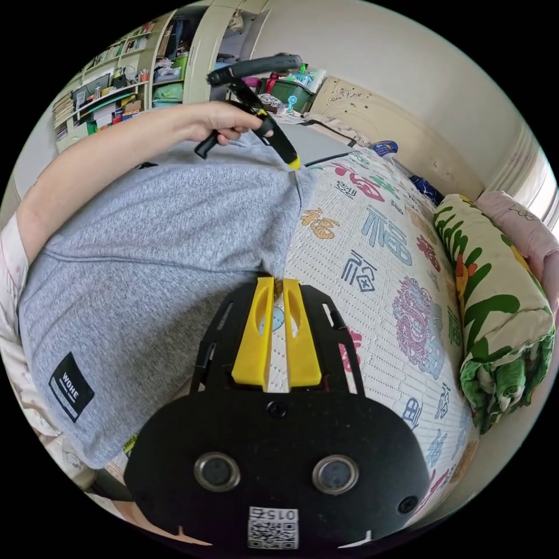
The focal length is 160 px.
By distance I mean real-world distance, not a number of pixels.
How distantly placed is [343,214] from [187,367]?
39.1 cm

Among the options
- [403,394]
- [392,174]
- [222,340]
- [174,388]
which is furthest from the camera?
[392,174]

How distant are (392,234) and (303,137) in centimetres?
70.0

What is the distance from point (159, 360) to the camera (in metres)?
0.132

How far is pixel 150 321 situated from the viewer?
14.7 centimetres

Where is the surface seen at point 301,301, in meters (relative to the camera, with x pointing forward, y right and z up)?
(0.097, 0.013, -0.012)

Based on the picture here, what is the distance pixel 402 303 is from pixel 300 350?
291mm

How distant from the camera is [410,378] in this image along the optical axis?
19.9 centimetres

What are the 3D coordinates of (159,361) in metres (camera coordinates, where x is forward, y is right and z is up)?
(0.132, -0.123, -0.082)

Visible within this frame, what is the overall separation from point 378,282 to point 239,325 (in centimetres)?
27.4

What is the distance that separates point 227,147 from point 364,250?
0.438 meters

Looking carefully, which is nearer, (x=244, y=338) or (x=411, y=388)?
(x=244, y=338)

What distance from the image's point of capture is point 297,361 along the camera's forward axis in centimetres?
6.6

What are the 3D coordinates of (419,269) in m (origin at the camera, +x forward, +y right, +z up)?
(0.339, 0.367, 0.034)

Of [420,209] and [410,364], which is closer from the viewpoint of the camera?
[410,364]

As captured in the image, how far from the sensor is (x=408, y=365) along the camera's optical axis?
0.210 meters

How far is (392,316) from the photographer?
0.789 ft

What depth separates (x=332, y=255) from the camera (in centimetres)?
26.9

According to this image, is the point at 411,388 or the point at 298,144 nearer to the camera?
the point at 411,388

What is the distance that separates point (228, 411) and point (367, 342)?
0.744 feet

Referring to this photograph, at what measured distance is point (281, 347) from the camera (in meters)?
0.183

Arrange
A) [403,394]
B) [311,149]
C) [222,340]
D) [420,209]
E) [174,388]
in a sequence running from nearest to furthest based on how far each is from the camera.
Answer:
[222,340] < [174,388] < [403,394] < [311,149] < [420,209]

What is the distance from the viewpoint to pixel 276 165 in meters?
0.346
